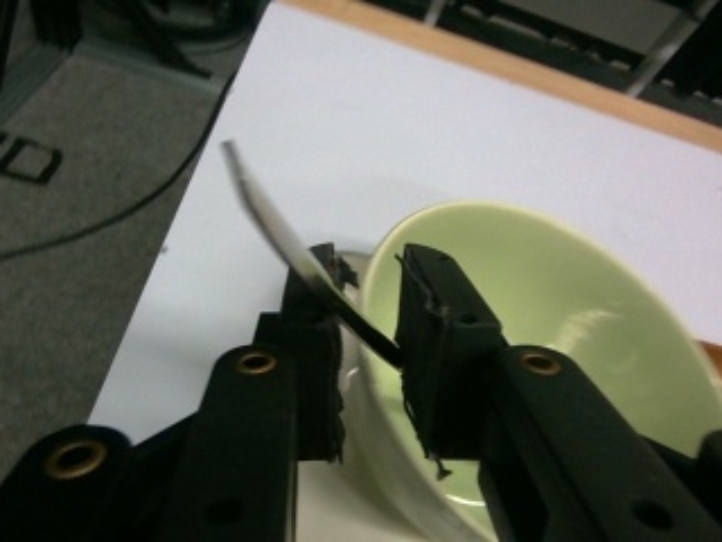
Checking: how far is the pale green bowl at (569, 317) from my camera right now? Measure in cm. ~19.8 cm
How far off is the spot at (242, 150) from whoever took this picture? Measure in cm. ~25.5 cm
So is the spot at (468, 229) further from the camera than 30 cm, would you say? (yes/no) no
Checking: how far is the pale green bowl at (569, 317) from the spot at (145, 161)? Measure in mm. ~1038 mm
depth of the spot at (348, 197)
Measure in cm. ~25.9 cm
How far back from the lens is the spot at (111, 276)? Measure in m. ~0.858 m
